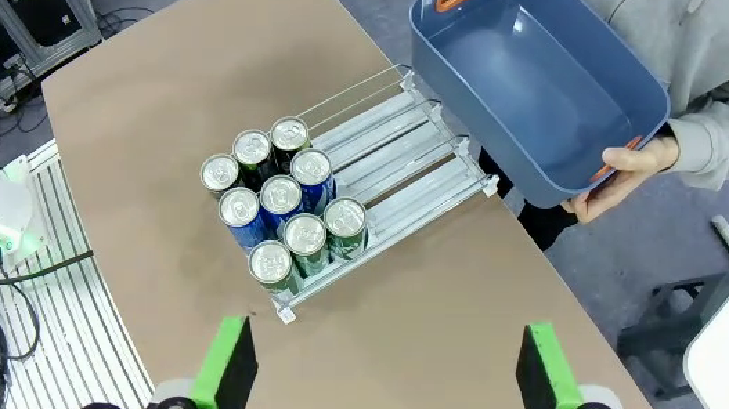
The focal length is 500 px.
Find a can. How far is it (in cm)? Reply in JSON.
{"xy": [303, 232], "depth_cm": 58.4}
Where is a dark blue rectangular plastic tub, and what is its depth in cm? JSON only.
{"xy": [512, 50], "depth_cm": 61.7}
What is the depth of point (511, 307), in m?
0.698
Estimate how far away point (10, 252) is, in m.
0.805
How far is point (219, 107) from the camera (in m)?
0.807
